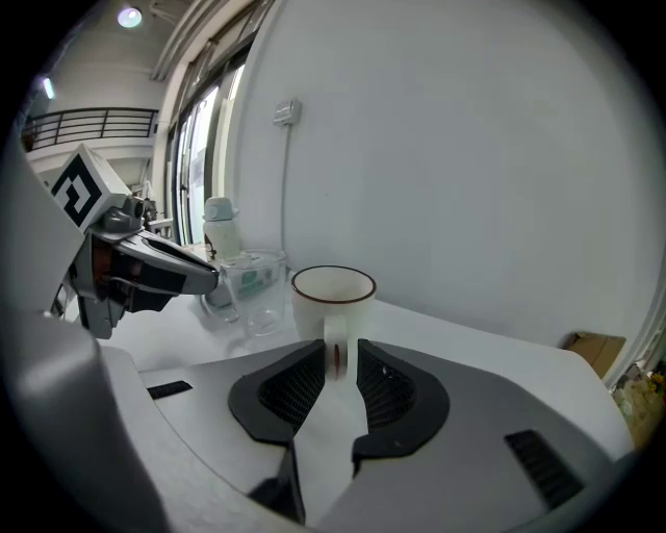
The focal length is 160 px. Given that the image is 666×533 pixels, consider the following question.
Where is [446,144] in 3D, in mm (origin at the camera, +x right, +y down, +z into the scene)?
(251, -274, 258)

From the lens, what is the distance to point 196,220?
1553mm

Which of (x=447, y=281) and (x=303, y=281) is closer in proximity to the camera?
(x=303, y=281)

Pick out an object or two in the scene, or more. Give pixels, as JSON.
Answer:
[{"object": "white mug", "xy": [333, 298]}]

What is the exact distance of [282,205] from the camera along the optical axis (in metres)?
0.503

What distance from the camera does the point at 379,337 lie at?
20.5cm

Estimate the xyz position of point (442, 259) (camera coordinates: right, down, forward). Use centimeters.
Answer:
(25.5, -1.3, 33.3)

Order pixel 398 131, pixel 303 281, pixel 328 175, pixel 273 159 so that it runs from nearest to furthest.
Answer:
pixel 303 281
pixel 398 131
pixel 328 175
pixel 273 159

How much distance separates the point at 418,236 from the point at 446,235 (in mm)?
66

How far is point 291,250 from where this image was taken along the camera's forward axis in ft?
1.753

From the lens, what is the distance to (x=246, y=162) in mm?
529

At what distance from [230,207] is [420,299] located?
1.733ft

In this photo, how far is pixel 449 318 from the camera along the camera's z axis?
349 mm

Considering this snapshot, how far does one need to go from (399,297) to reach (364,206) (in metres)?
0.256

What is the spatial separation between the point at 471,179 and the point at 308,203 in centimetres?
43.5

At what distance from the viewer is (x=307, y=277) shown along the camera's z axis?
15.6 cm

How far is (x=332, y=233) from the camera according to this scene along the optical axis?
448 mm

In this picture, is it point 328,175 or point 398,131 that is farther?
point 328,175
